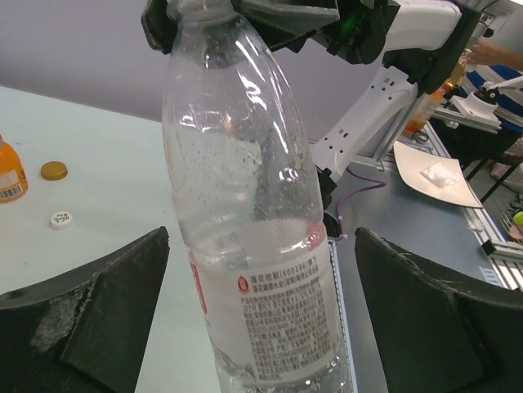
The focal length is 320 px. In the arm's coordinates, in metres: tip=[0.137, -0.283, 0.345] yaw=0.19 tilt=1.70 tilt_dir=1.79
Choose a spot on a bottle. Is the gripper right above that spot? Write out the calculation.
Bottle: at (248, 200)
Going straight down, the gripper lands at: (260, 236)
Gap right in the picture ≈ -0.012 m
Gap up in the picture ≈ -0.010 m, after correcting for the viewing angle (in raw pixels, the point is above the landing spot)
Picture right, in the arm's axes = (cos(yaw), sin(yaw)) = (cos(0.19), sin(0.19)) = (0.982, 0.189)
Picture up, in the arm's axes = (-sin(yaw), cos(yaw)) = (-0.189, 0.982)
Move = gap right · picture right + gap up · picture up = -0.012 · (0.982, 0.189) + (-0.010) · (-0.189, 0.982) = (-0.010, -0.012) m
Goal = tip + move = (0.137, -0.283) + (-0.010, -0.012) = (0.127, -0.295) m
Distance to move = √((-0.010)² + (-0.012)²) = 0.016 m
Lined up (within 0.02 m)? 0.016 < 0.02, so yes
